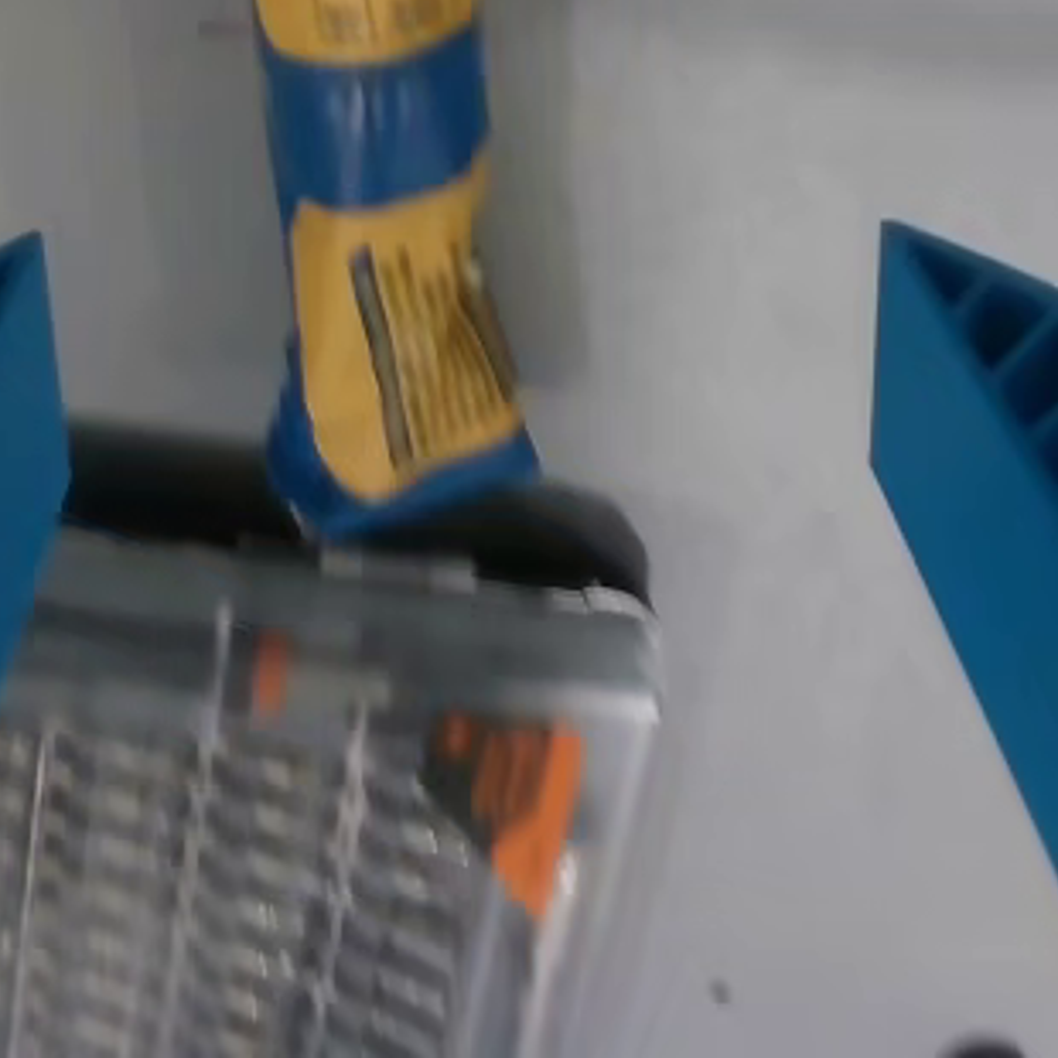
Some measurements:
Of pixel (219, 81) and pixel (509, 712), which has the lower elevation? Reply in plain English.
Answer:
Of pixel (219, 81) and pixel (509, 712), pixel (219, 81) is lower.
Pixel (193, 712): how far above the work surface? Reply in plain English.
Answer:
Measured up from the work surface, pixel (193, 712) is at 0.022 m.
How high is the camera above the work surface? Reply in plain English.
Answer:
The lens's height over the work surface is 0.294 m.
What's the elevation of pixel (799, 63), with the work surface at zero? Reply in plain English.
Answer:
Pixel (799, 63) is 0.000 m above the work surface.
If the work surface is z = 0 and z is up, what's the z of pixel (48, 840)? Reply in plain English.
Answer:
Measured up from the work surface, pixel (48, 840) is at 0.020 m.
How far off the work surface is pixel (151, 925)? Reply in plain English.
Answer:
Pixel (151, 925) is 0.022 m above the work surface.
